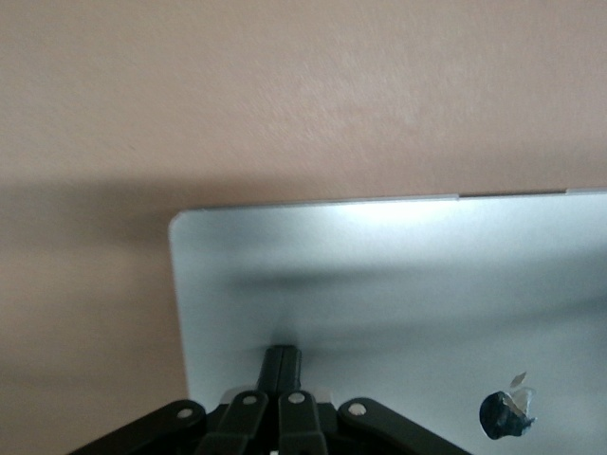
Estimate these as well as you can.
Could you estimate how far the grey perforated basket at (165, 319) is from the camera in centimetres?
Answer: no grey perforated basket visible
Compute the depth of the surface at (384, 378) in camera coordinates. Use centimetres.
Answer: 17.8
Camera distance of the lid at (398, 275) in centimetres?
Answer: 16.7
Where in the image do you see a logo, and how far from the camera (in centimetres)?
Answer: (506, 414), 19.1 cm
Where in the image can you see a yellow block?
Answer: not found
